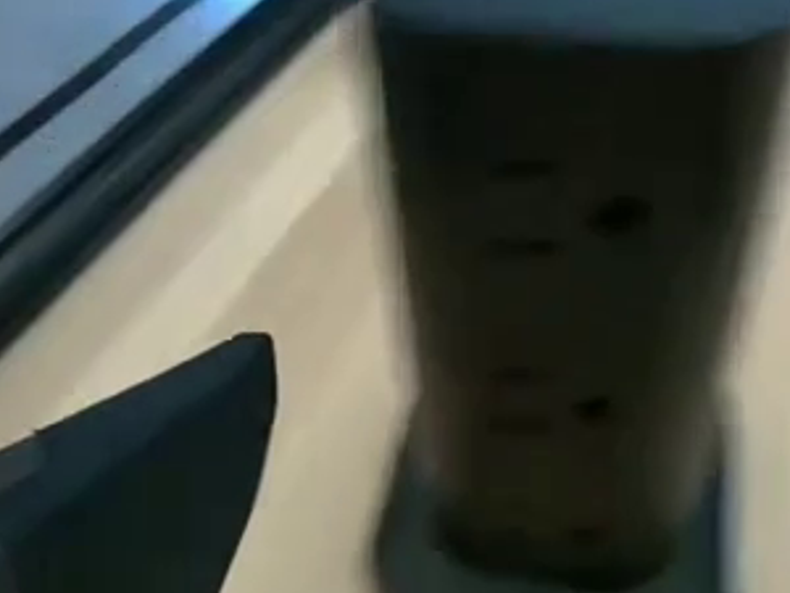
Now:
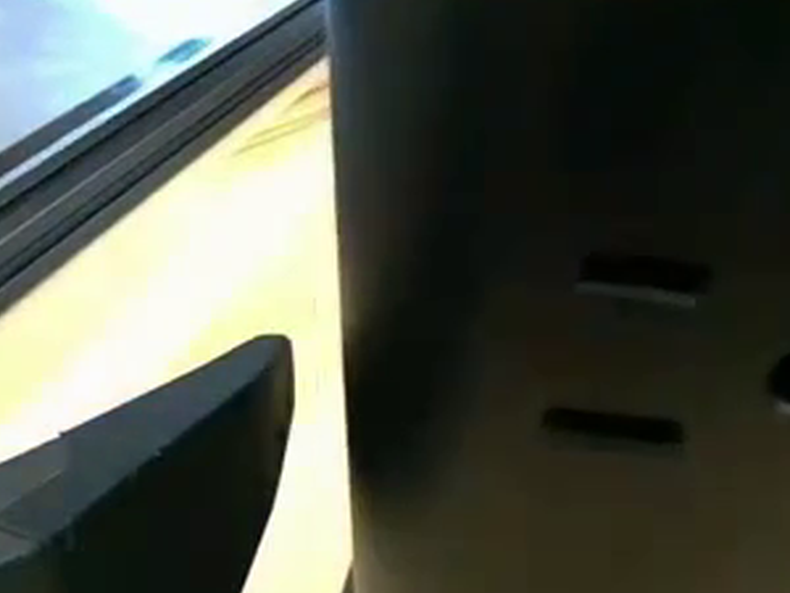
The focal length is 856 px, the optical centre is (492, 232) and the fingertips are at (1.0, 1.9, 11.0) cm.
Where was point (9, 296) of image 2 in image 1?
[154, 196]
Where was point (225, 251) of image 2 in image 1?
[320, 148]
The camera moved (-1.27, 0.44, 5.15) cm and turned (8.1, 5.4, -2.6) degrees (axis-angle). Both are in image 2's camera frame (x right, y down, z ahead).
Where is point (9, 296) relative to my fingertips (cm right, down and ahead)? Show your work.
Same point in image 1: (154, 196)
Lens distortion: small
Corrected for the turn = (154, 196) rotated by (-8.1, -5.4, 2.6) degrees = (55, 300)
Disparity in x = 55 - 9 = 46 px
Pixels from centre = 55 - 492 = -437 px
Depth = (focal length × move right - pixels from centre × move ahead) / disparity = (856 × (-1.27) - (-437) × 5.15) / 46 = (-1087.12 - (-2250.55)) / 46 = 1163.43 / 46 = 25.3 cm
Right of the camera ≈ -14.5 cm
Down from the camera ≈ 1.9 cm
Offset = (right, down, depth) - fingertips = (-14.5, 1.9, 25.3) - (1.0, 1.9, 11.0) = (-15.5, 0.0, 14.3) cm
Between the fingers? no
